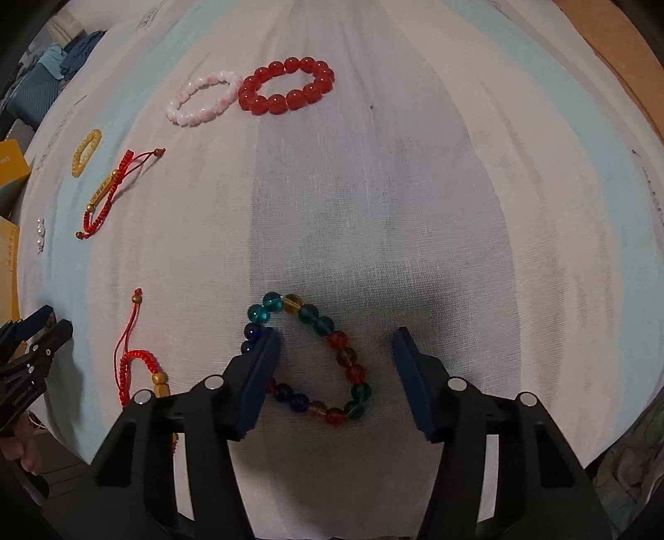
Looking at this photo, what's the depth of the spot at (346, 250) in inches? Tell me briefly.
I'd estimate 5.0 inches.

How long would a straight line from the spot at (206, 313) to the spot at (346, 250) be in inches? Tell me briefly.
It comes to 3.2 inches.

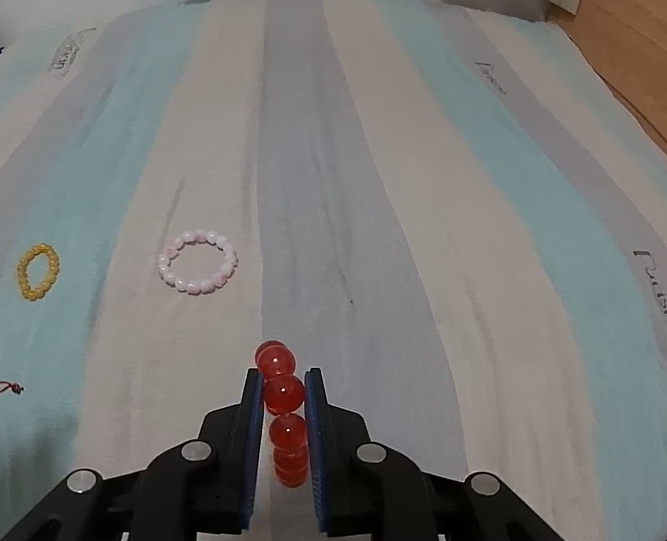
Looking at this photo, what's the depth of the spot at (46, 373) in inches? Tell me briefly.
I'd estimate 9.3 inches.

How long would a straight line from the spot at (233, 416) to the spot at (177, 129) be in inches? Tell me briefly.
It comes to 18.7 inches.

